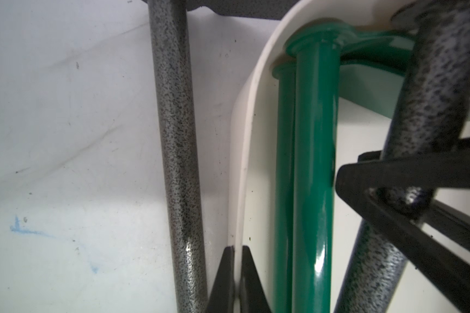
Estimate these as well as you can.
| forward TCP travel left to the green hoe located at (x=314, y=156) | 2 cm |
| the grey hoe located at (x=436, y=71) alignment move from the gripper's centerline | 8 cm to the right, 8 cm up |
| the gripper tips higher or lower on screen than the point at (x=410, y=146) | lower |
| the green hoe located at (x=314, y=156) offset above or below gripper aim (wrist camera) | 4 cm up |
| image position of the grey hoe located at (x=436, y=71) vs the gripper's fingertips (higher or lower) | higher |
